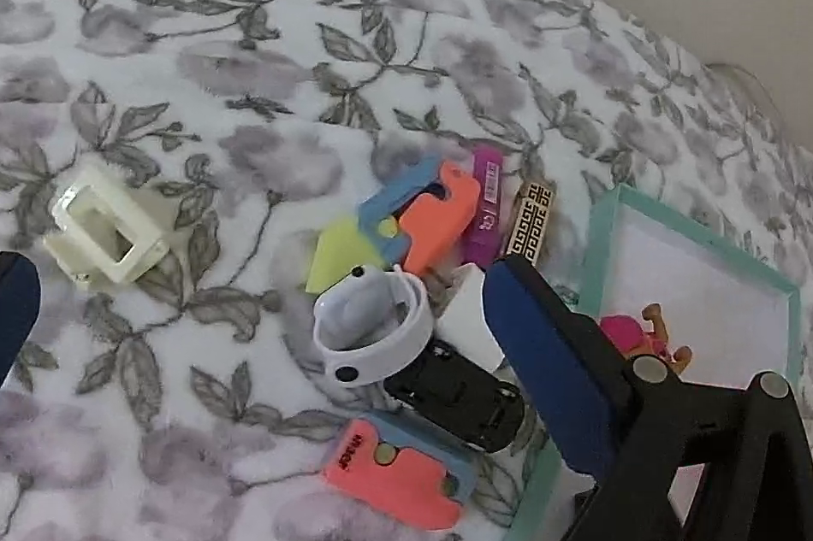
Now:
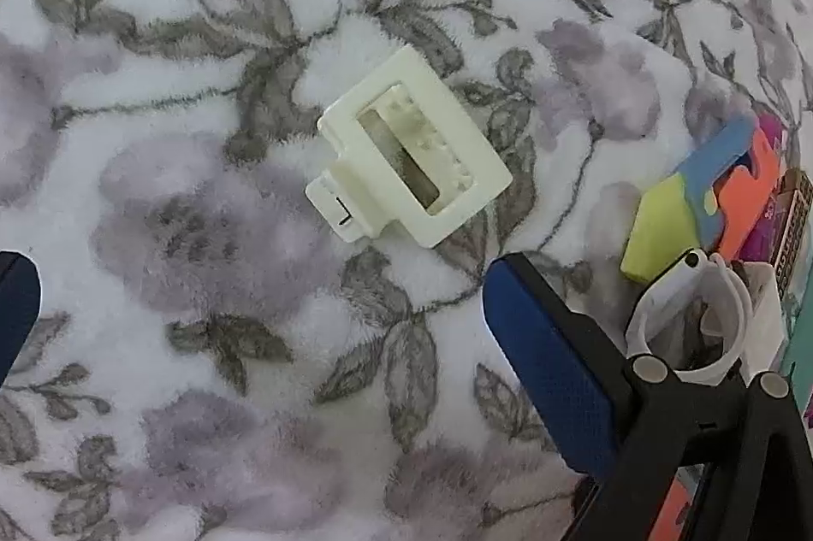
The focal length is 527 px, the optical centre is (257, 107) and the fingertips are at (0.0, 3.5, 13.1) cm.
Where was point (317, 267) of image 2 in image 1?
[67, 307]
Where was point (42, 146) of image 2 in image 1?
out of view
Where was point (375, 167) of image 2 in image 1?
[86, 244]
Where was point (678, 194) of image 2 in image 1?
[352, 228]
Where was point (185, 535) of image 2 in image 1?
[10, 497]
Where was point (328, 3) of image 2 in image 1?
[68, 148]
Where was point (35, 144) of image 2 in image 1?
out of view
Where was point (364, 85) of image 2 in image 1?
[71, 192]
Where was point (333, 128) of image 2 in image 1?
[58, 220]
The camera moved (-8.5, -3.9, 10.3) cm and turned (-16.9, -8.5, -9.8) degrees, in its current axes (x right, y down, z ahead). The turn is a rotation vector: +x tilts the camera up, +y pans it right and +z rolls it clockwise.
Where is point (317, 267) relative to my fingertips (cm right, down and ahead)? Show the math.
In image 1: (67, 307)
Lens distortion: too large to triangulate
Depth by eye ≈ 15.9 cm
Right of the camera ≈ 1.9 cm
Down from the camera ≈ 5.0 cm
From the fingertips = (right, down, depth) - fingertips = (1.9, 5.0, 15.9) - (0.0, 3.5, 13.1) = (1.9, 1.5, 2.8) cm
Between the fingers? no
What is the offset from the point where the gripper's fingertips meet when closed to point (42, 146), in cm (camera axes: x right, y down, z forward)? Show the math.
In image 1: out of view, so can't triangulate
Depth by eye ≈ 16.6 cm
Right of the camera ≈ -7.2 cm
Down from the camera ≈ 1.3 cm
From the fingertips = (right, down, depth) - fingertips = (-7.2, 1.3, 16.6) - (0.0, 3.5, 13.1) = (-7.2, -2.2, 3.5) cm
Between the fingers? no
